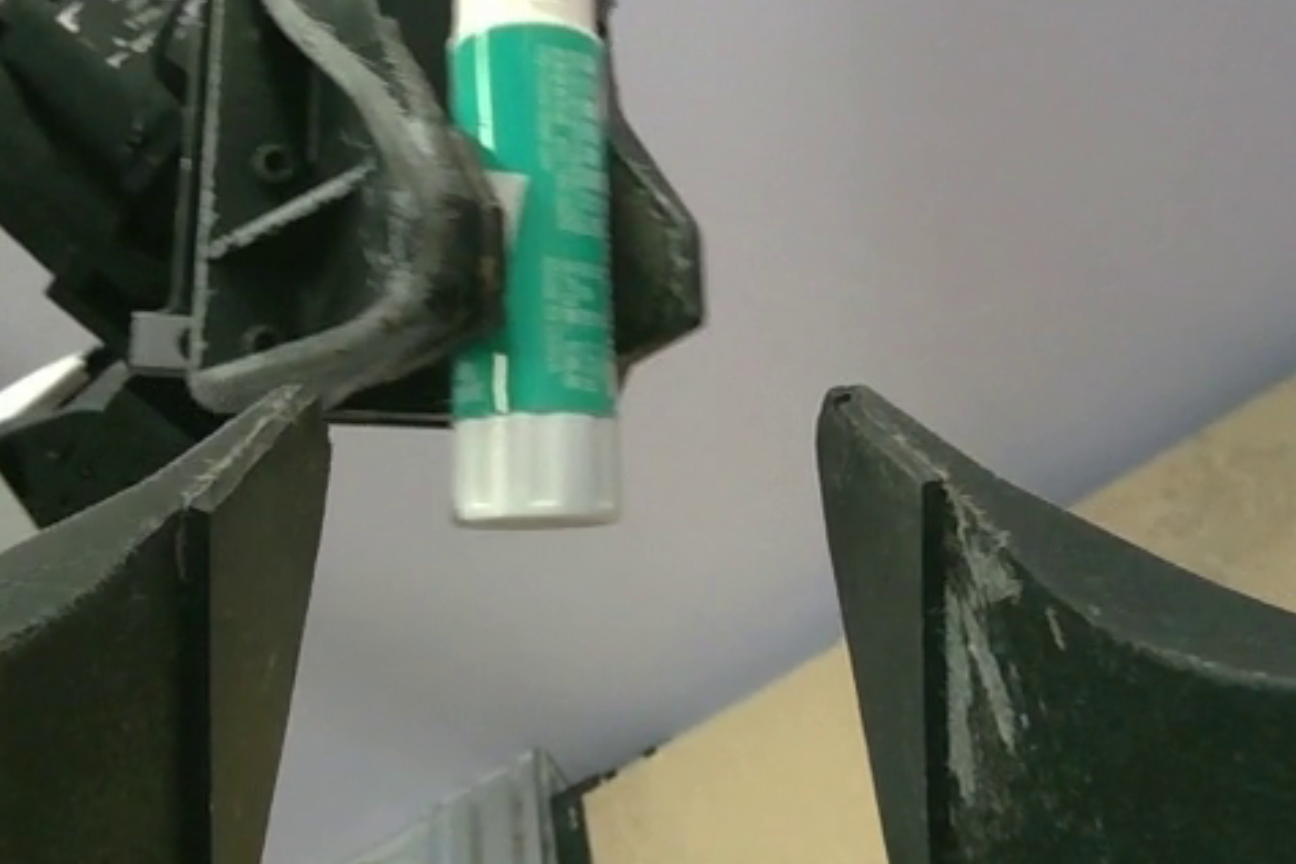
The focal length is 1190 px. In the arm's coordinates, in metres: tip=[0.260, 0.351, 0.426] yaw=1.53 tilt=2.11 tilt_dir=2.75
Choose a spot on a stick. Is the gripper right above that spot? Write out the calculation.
Stick: at (531, 214)
Where the gripper would land: (570, 494)
Error right in the image ≈ 0.014 m (measured in the arm's xy plane; from this camera angle, the point appears left of the landing spot)
Error up in the image ≈ -0.003 m
Image right, in the arm's axes = (cos(yaw), sin(yaw)) = (cos(1.53), sin(1.53)) = (0.041, 0.999)
Image up, in the arm's axes = (-sin(yaw), cos(yaw)) = (-0.999, 0.041)
Move = error right × image right + error up × image up = 0.014 × (0.041, 0.999) + (-0.003) × (-0.999, 0.041) = (0.004, 0.014) m
New position = tip + move = (0.260, 0.351) + (0.004, 0.014) = (0.264, 0.365) m
Distance to move = √(0.004² + 0.014²) = 0.015 m
Lined up (within 0.02 m)? 0.015 < 0.02, so yes
